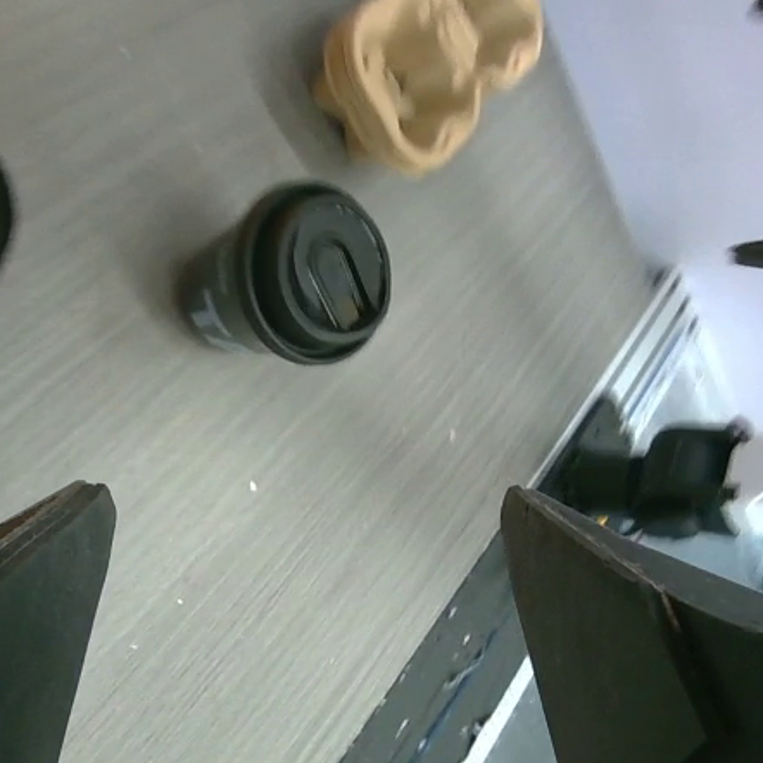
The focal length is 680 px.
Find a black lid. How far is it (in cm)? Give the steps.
Pixel: (321, 263)
Opposite edges: (321, 187), (321, 358)
Size in the image = 358 - 187 = 171 px
Real size ~ 8.2 cm
Depth = focal length * real size / size in the image = 680 * 8.2 / 171 = 32.6 cm
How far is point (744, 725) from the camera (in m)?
0.07
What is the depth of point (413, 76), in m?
0.47
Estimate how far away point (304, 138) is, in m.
0.45
